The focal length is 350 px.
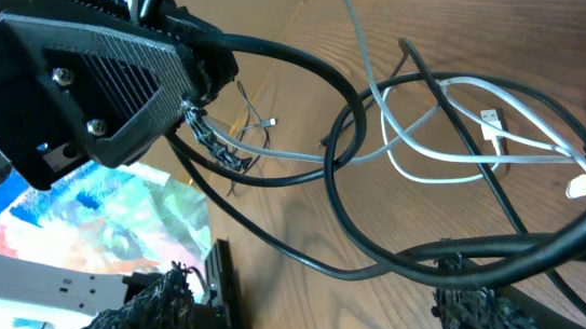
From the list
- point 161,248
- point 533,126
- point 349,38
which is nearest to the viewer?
point 533,126

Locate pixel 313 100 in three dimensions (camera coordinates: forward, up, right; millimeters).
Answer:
(603, 110, 36)

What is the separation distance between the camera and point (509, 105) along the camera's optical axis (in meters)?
0.272

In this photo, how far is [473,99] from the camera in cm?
30.6

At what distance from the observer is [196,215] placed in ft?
3.515

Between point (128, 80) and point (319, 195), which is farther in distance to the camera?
point (319, 195)

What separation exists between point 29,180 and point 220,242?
55.9cm

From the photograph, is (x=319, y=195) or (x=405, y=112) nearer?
(x=405, y=112)

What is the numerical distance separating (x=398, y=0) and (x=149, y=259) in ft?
3.236

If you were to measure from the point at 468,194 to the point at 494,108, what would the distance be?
0.076 m

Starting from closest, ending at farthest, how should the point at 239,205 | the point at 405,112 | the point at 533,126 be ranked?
the point at 533,126
the point at 405,112
the point at 239,205

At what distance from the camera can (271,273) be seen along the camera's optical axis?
1.622ft

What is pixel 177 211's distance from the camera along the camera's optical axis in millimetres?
1051

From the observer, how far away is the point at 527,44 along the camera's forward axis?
0.919 feet

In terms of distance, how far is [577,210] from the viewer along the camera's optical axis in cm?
20.5

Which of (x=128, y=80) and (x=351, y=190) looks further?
(x=351, y=190)

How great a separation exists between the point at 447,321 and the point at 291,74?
0.713m

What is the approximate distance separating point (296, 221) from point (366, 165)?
144 mm

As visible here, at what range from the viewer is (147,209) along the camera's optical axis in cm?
102.1

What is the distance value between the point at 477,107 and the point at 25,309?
0.497 metres

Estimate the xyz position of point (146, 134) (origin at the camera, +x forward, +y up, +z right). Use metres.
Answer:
(0.127, 0.011, -0.053)

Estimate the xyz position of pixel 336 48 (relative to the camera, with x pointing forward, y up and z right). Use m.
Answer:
(0.609, 0.203, 0.075)

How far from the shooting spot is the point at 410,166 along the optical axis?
34.1 cm
